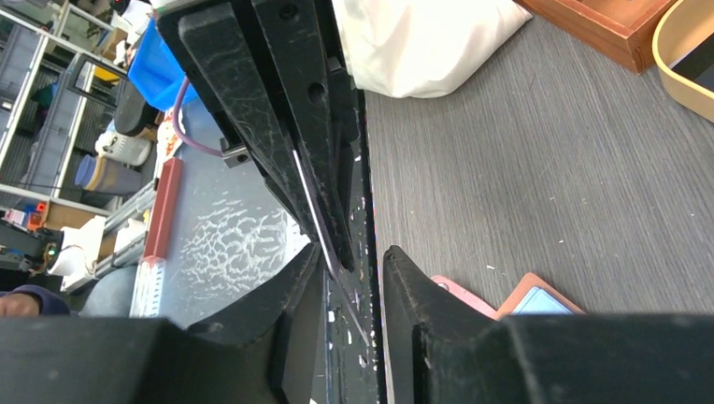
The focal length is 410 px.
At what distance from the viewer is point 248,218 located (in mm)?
585

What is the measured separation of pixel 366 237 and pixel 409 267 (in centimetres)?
31.3

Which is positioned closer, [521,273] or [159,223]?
[521,273]

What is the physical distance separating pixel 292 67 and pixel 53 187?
13.282 feet

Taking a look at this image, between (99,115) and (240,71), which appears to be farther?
(99,115)

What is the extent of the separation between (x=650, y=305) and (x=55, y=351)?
30.6cm

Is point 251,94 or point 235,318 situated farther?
point 251,94

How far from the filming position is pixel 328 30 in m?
0.193

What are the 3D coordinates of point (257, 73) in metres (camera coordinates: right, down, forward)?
(-0.040, -0.051, 0.162)

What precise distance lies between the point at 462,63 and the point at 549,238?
0.180 metres

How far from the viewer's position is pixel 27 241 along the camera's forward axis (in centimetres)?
87.9

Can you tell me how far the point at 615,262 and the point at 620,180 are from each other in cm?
5.9

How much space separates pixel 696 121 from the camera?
263 mm

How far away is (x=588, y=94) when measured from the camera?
315 mm

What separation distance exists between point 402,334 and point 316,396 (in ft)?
1.193

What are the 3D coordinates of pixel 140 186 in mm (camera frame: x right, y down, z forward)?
(-1865, -134, 3478)

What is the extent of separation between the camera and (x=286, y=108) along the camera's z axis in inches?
6.89

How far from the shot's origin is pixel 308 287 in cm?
10.4

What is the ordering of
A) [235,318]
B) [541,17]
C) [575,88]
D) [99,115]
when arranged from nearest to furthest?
[235,318] → [575,88] → [541,17] → [99,115]

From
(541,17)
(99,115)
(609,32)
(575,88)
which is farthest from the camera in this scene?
(99,115)

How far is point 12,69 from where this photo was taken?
3457mm

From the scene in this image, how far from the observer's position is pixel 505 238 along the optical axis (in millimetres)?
326

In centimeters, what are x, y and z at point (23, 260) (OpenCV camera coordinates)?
(-73.9, 12.9, 88.9)
